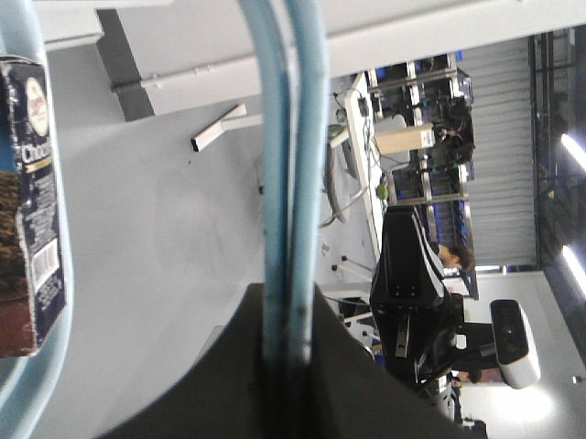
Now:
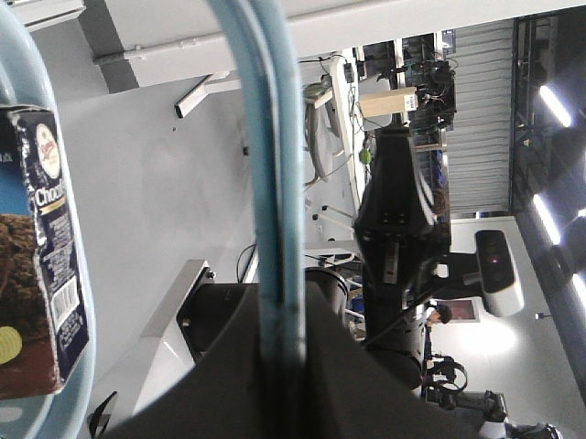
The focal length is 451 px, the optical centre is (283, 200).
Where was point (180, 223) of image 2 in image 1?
[192, 257]
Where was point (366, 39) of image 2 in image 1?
[379, 61]
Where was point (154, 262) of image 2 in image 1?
[163, 294]
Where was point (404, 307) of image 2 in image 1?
moved
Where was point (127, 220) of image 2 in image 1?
[137, 248]
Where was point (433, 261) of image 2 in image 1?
moved
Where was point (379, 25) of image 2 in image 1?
[391, 48]
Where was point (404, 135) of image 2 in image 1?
moved
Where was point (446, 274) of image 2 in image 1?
moved
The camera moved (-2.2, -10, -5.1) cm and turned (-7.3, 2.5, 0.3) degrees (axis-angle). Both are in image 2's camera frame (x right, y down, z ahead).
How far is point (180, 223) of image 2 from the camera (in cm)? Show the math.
In image 1: (192, 257)
Lens distortion: small
Corrected for the turn = (192, 257) rotated by (7.3, -2.5, -0.3) degrees = (172, 200)
Shift in y = 200 - 223 = -23 px
Pixels from centre = 200 - 200 = 0 px
Depth = (focal length · move down - pixels from centre · move ahead) / shift = (451 · (-10) - 0 · (-5.1)) / (-23) = (-4510 - 0) / (-23) = -4510 / (-23) = 196.1 cm
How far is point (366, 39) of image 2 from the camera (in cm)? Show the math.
In image 1: (379, 61)
Lens distortion: small
Corrected for the turn = (379, 61) rotated by (7.3, -2.5, -0.3) degrees = (362, -4)
Shift in y = -4 - 39 = -43 px
Pixels from centre = -4 - 200 = -204 px
Depth = (focal length · move down - pixels from centre · move ahead) / shift = (451 · (-10) - (-204) · (-5.1)) / (-43) = (-4510 - 1040.4) / (-43) = -5550.4 / (-43) = 129.1 cm
